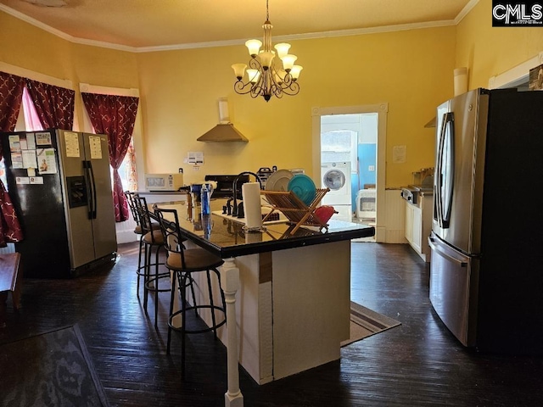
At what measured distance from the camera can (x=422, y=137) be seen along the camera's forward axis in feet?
16.5

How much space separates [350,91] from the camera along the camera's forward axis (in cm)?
517

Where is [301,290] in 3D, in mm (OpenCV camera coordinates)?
(176, 507, 2035)

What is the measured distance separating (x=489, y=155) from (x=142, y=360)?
258 centimetres

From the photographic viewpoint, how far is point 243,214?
252 centimetres

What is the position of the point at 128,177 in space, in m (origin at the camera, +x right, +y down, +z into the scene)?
(-2.32, -0.42, 5.66)

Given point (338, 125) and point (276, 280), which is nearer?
point (276, 280)

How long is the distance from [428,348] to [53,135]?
411 cm

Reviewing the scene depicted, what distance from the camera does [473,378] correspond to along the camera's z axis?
203 centimetres

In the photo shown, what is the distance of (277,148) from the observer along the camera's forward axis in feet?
17.9

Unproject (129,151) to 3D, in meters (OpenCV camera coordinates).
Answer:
(-2.29, -0.84, 5.63)

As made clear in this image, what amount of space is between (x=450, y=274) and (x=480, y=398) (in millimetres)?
856

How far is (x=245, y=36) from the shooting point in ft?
17.0

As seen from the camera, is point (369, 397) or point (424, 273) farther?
point (424, 273)

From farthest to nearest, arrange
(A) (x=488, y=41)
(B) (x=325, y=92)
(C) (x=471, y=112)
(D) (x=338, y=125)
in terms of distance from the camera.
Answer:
1. (D) (x=338, y=125)
2. (B) (x=325, y=92)
3. (A) (x=488, y=41)
4. (C) (x=471, y=112)

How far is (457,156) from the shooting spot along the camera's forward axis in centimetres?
239

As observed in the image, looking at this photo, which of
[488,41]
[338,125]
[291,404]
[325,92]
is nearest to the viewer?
[291,404]

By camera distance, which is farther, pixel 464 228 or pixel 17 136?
pixel 17 136

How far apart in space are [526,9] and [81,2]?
4332 millimetres

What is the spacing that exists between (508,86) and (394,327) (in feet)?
8.50

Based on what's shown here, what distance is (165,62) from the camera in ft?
18.2

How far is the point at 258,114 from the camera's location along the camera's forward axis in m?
5.46

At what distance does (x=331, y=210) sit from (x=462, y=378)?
1.23 metres
